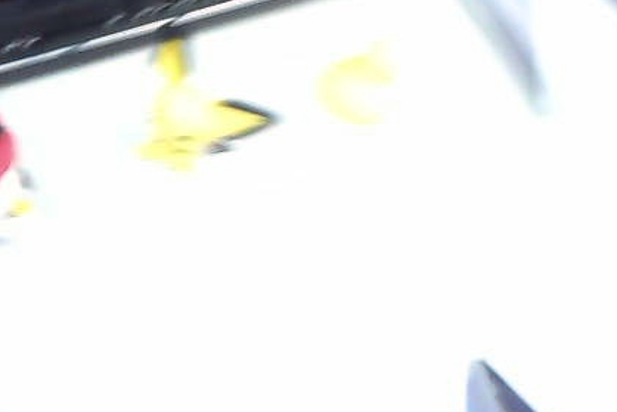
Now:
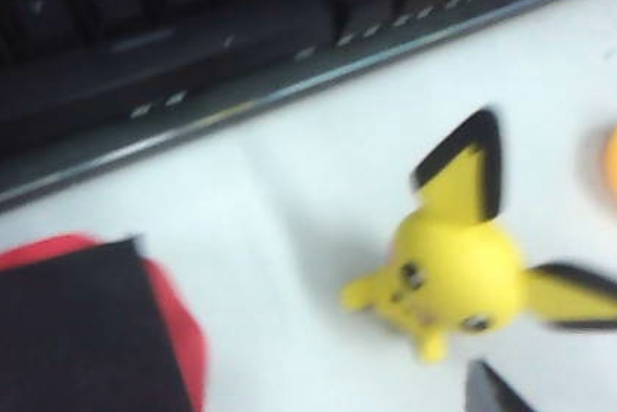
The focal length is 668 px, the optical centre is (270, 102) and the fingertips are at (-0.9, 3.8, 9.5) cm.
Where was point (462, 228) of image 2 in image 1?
[174, 87]
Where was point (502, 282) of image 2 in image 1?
[195, 109]
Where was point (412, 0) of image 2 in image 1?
out of view
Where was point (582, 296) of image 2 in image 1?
[244, 117]
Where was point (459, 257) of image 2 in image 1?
[172, 101]
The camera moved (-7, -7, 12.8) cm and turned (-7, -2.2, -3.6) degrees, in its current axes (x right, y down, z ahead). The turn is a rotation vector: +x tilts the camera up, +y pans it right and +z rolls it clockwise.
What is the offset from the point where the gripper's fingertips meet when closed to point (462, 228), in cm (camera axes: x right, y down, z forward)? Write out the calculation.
Match in image 1: (174, 87)
Lens distortion: small
With the camera's turn undone = (174, 87) rotated by (7, 2.2, 3.6) degrees = (203, 0)
Disparity in x = 203 − 462 = -259 px
Pixels from centre = 203 − 270 = -67 px
Depth = (focal length × move right − pixels from centre × move ahead) ÷ disparity = (668 × (-7) − (-67) × 12.8) ÷ (-259) = (-4676 − (-857.6)) ÷ (-259) = -3818.4 ÷ (-259) = 14.7 cm
Right of the camera = (x − centre x) × depth ÷ focal length = (462 − 270) × 14.7 ÷ 668 = 4.2 cm
Down from the camera = (y − centre y) × depth ÷ focal length = (228 − 102) × 14.7 ÷ 668 = 2.8 cm
From the fingertips = (right, down, depth) − fingertips = (4.2, 2.8, 14.7) − (-0.9, 3.8, 9.5) = (5.1, -1.0, 5.2) cm
Is that point where the fingertips would close? no
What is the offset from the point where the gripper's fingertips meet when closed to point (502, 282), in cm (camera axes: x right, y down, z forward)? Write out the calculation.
Match in image 1: (195, 109)
Lens distortion: small
With the camera's turn undone = (195, 109) rotated by (7, 2.2, 3.6) degrees = (223, 23)
Disparity in x = 223 − 502 = -279 px
Pixels from centre = 223 − 270 = -47 px
Depth = (focal length × move right − pixels from centre × move ahead) ÷ disparity = (668 × (-7) − (-47) × 12.8) ÷ (-279) = (-4676 − (-601.6)) ÷ (-279) = -4074.4 ÷ (-279) = 14.6 cm
Right of the camera = (x − centre x) × depth ÷ focal length = (502 − 270) × 14.6 ÷ 668 = 5.1 cm
Down from the camera = (y − centre y) × depth ÷ focal length = (282 − 102) × 14.6 ÷ 668 = 3.9 cm
From the fingertips = (right, down, depth) − fingertips = (5.1, 3.9, 14.6) − (-0.9, 3.8, 9.5) = (6.0, 0.1, 5.1) cm
Is that point where the fingertips would close? no
